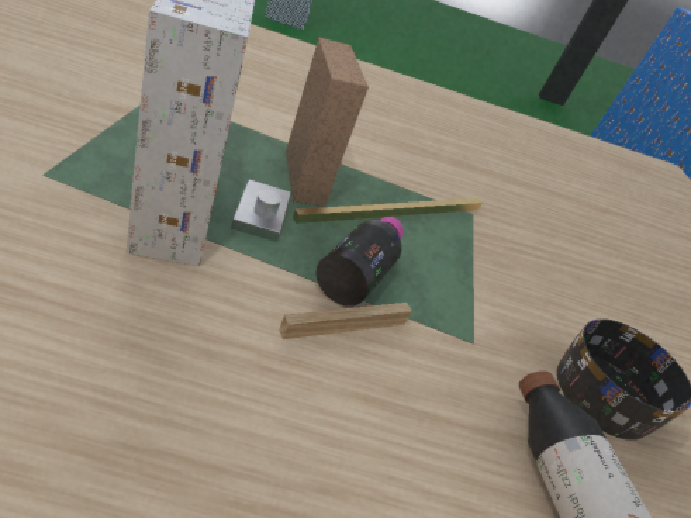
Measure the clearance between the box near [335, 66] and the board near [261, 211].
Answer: 0.5 cm.
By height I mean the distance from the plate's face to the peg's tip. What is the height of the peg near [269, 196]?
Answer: 2.0 cm.
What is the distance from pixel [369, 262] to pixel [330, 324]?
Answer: 6.7 cm.
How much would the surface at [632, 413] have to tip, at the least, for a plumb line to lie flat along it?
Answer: 3°.
